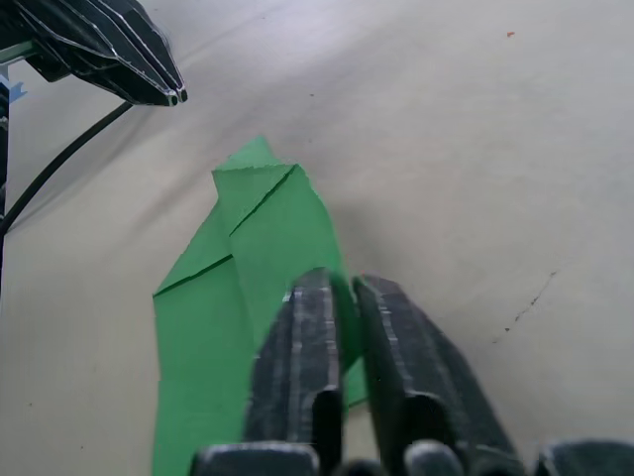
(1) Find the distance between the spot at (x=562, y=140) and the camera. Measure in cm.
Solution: 13.8 cm
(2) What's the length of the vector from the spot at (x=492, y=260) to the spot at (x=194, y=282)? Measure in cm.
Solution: 11.0 cm
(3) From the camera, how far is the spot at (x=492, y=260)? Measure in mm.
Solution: 123 mm
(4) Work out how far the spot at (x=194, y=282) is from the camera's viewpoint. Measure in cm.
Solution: 15.5 cm
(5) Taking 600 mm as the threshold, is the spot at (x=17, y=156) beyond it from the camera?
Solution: no
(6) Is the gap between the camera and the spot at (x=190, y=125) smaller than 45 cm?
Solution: yes
